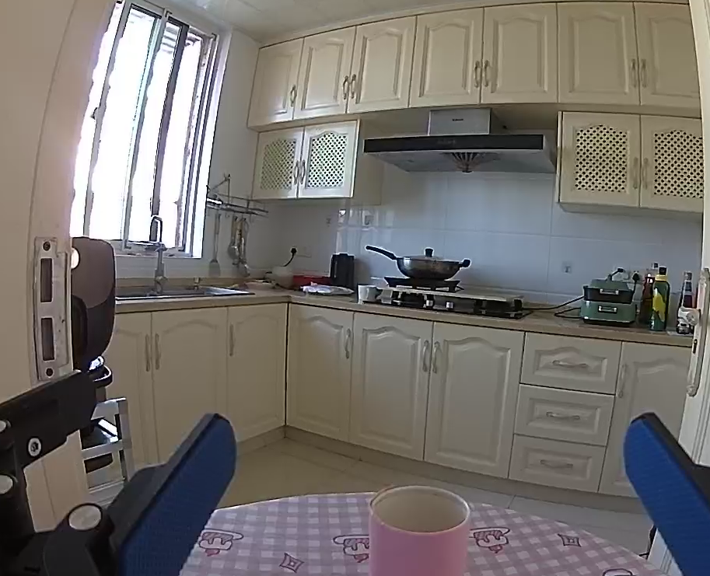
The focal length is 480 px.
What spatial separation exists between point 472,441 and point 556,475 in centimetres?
39.8

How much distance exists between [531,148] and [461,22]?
0.789 metres

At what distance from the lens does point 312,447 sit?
2.391 metres

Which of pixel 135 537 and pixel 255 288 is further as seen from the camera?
pixel 255 288

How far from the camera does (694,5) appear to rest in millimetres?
701

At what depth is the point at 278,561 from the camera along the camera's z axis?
1.372 ft

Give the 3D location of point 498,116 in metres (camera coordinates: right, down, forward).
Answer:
(0.679, -0.838, 2.151)

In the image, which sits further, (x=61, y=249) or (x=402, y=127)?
(x=402, y=127)

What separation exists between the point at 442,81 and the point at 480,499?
193.6 centimetres

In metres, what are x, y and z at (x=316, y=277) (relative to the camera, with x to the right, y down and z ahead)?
(-0.237, -0.067, 2.985)

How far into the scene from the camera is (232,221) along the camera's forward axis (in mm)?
2817

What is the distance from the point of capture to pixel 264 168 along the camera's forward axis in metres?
2.895

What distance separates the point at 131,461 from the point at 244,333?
4.047ft

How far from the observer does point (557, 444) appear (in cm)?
177.7

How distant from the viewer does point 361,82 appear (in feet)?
7.859

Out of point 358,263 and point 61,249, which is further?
point 358,263

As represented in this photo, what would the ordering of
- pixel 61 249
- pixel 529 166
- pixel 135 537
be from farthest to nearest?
pixel 529 166 > pixel 61 249 > pixel 135 537

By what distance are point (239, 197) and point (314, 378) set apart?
1207mm

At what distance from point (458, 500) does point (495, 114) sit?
6.953ft

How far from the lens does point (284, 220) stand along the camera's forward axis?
3.151 meters

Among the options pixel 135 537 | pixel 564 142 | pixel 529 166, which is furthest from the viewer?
pixel 529 166

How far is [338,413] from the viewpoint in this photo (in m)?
2.333

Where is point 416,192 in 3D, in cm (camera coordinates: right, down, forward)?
(34.0, -53.9, 265.9)
